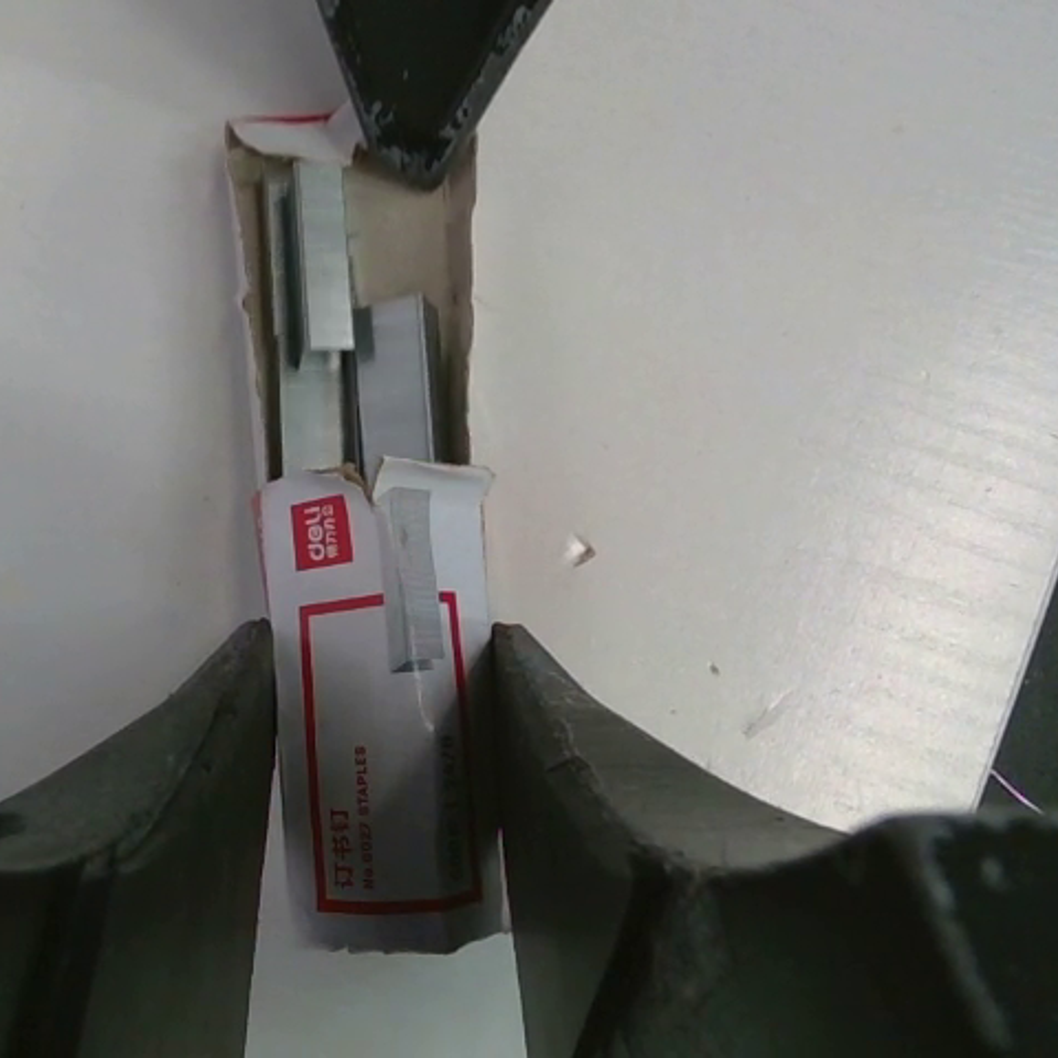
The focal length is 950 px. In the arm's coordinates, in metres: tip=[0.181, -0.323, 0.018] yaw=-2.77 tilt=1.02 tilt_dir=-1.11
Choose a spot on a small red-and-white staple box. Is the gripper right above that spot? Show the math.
Small red-and-white staple box: pixel (375, 761)
Going straight down, the gripper lands at: (384, 647)
Offset right in the image ≈ 0.001 m
Offset up in the image ≈ -0.016 m
Image right, in the arm's axes = (cos(yaw), sin(yaw)) = (cos(-2.77), sin(-2.77)) = (-0.932, -0.363)
Image up, in the arm's axes = (-sin(yaw), cos(yaw)) = (0.363, -0.932)
Move = offset right × image right + offset up × image up = 0.001 × (-0.932, -0.363) + (-0.016) × (0.363, -0.932) = (-0.007, 0.015) m
Target = tip + move = (0.181, -0.323) + (-0.007, 0.015) = (0.174, -0.308) m
Length of the move = √((-0.007)² + 0.015²) = 0.017 m
Lined up (within 0.02 m)? 0.017 < 0.02, so yes
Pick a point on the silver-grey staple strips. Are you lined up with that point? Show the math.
Silver-grey staple strips: pixel (408, 384)
Going straight down, the gripper lands at: (384, 647)
Offset right in the image ≈ 0.004 m
Offset up in the image ≈ 0.043 m
Image right, in the arm's axes = (cos(yaw), sin(yaw)) = (cos(-2.77), sin(-2.77)) = (-0.932, -0.363)
Image up, in the arm's axes = (-sin(yaw), cos(yaw)) = (0.363, -0.932)
Move = offset right × image right + offset up × image up = 0.004 × (-0.932, -0.363) + 0.043 × (0.363, -0.932) = (0.012, -0.042) m
Target = tip + move = (0.181, -0.323) + (0.012, -0.042) = (0.193, -0.365) m
Length of the move = √(0.012² + (-0.042)²) = 0.044 m
Lined up (within 0.02 m)? 0.044 ≥ 0.02, so no
